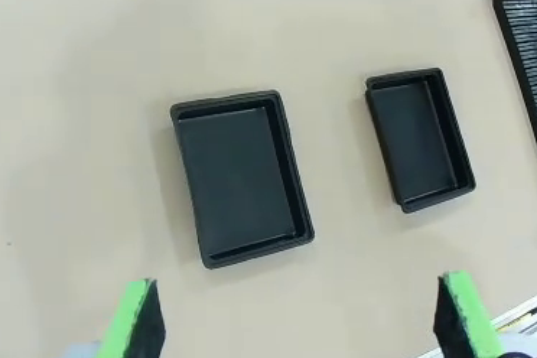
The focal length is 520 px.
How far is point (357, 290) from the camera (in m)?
0.653
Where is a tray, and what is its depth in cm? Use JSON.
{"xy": [236, 147], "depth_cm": 62.9}
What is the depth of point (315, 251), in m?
0.641
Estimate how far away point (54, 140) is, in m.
0.544
